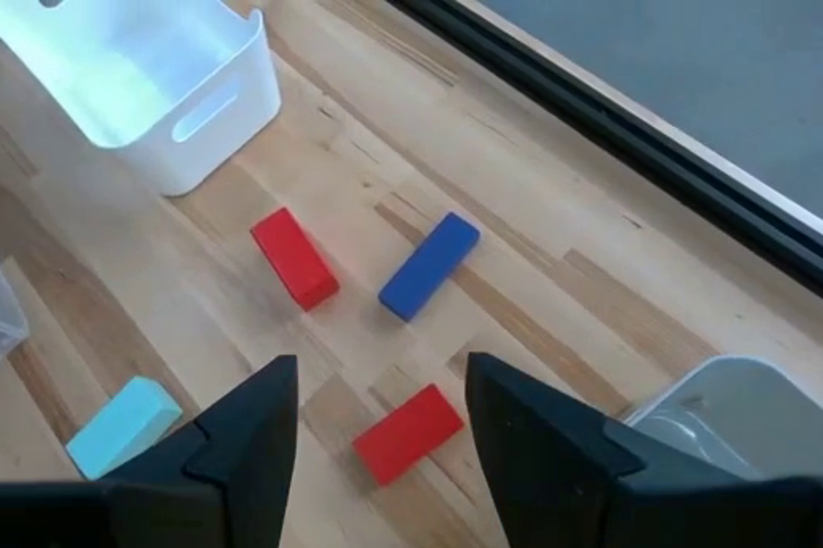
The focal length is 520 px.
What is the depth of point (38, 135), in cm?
43.7
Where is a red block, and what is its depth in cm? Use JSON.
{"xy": [295, 258], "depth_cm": 33.1}
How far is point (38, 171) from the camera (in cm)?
42.4
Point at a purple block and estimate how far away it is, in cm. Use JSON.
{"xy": [427, 265], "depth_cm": 33.2}
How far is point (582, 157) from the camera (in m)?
0.354
